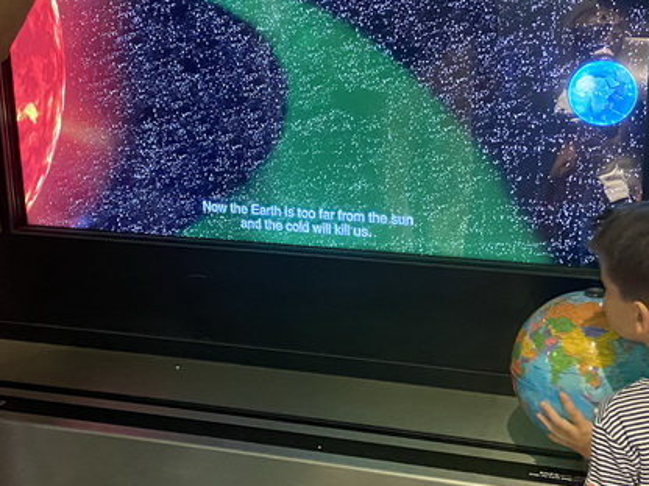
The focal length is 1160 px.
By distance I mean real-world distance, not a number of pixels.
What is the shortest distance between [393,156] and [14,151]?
1.06 meters

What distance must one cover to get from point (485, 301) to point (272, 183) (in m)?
0.61

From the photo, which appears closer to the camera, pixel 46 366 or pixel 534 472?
pixel 534 472

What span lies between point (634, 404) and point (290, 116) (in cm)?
134

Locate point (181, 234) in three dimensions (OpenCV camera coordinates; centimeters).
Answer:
(-38, -2, 309)

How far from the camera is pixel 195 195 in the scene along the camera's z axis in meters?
3.04

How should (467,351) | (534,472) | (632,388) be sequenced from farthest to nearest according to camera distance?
(467,351) > (534,472) > (632,388)

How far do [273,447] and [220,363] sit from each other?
0.57 metres

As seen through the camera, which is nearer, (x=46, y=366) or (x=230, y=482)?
(x=230, y=482)

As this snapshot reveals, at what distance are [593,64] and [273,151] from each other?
2.66 feet

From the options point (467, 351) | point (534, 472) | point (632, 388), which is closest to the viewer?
point (632, 388)

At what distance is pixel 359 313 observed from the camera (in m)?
2.98

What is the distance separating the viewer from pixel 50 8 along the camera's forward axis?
3003mm

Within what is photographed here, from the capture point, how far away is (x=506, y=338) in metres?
2.89

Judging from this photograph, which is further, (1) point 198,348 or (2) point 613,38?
(1) point 198,348

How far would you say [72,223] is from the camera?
3.17 m

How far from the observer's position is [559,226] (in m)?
2.78

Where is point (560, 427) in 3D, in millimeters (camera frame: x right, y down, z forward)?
(459, 360, 2300)

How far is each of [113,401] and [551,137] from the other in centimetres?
122

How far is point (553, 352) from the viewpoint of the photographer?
91.5 inches

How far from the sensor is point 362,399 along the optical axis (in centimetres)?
284

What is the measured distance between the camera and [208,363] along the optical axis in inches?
121

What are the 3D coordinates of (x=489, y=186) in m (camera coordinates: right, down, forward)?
(0.39, -0.14, 2.81)
